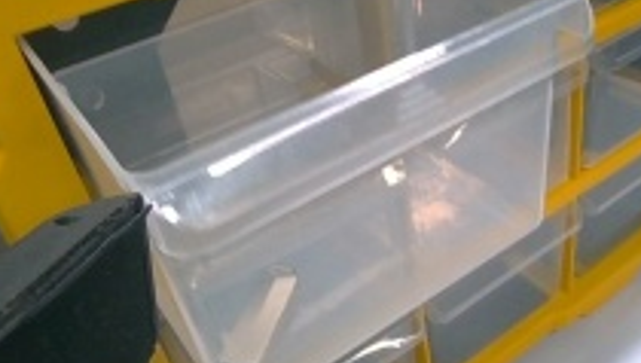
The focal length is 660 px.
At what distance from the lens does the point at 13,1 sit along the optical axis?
6.81 inches

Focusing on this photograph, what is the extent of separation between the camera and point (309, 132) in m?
0.13

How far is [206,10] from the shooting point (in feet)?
0.68

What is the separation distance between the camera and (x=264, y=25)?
0.20 meters

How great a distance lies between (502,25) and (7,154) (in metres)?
0.13

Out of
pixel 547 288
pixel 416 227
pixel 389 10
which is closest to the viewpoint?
pixel 416 227

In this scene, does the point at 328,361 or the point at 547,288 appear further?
the point at 547,288

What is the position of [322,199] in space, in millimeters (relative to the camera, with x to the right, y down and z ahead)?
(1, 4, 154)

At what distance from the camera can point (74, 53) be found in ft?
0.63

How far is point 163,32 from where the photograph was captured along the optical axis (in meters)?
0.20

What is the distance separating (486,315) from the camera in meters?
0.39

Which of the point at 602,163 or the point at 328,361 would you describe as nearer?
the point at 328,361

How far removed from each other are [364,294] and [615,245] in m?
0.33

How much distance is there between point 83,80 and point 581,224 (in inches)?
11.71

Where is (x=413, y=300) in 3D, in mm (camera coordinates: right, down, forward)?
(27, 34, 189)

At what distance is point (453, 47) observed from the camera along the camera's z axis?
145 mm

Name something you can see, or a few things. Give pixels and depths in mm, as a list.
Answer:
- drawer [337,160]: 133 mm

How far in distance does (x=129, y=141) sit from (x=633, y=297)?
0.38 meters
